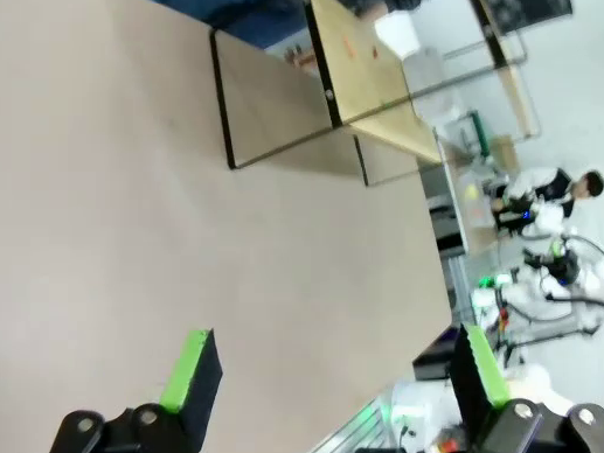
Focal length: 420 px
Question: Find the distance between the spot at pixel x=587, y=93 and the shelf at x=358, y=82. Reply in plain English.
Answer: The vector from the spot at pixel x=587, y=93 to the shelf at x=358, y=82 has a length of 331.8 cm.

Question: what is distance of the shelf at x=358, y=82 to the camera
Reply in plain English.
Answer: From the viewpoint of this photo, the shelf at x=358, y=82 is 50.1 cm away.

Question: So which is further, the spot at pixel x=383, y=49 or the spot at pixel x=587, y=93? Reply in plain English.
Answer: Out of the spot at pixel x=383, y=49 and the spot at pixel x=587, y=93, the one further from the camera is the spot at pixel x=587, y=93.

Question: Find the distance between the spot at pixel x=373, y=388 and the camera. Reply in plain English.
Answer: Looking through the camera, the spot at pixel x=373, y=388 is about 68.5 cm away.

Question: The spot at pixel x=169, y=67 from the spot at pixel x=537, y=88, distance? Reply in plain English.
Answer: The spot at pixel x=169, y=67 and the spot at pixel x=537, y=88 are 347.0 cm apart.

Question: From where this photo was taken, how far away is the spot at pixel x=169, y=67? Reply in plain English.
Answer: Along the camera's viewing axis, the spot at pixel x=169, y=67 is 46.5 cm out.

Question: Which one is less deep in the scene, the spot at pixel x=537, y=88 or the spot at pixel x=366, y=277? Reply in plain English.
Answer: Between the spot at pixel x=537, y=88 and the spot at pixel x=366, y=277, the one closer to the camera is the spot at pixel x=366, y=277.

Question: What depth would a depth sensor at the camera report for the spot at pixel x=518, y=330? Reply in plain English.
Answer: The spot at pixel x=518, y=330 is at a depth of 241.7 cm.

